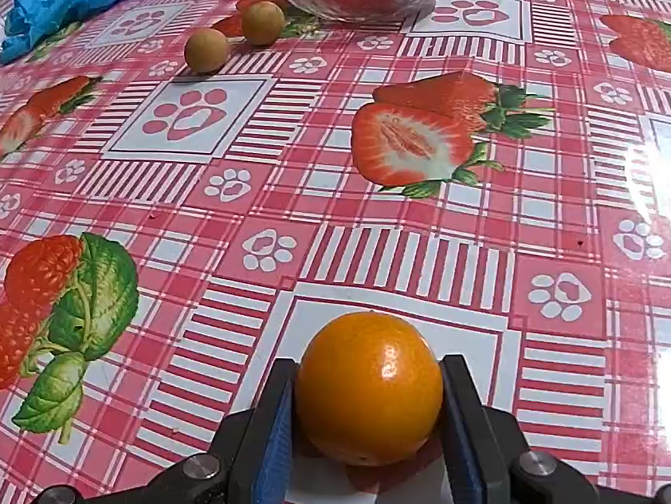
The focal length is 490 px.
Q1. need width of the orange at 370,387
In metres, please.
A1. 0.033

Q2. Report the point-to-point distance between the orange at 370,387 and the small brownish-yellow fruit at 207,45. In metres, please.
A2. 0.215

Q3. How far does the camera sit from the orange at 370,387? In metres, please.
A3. 0.099

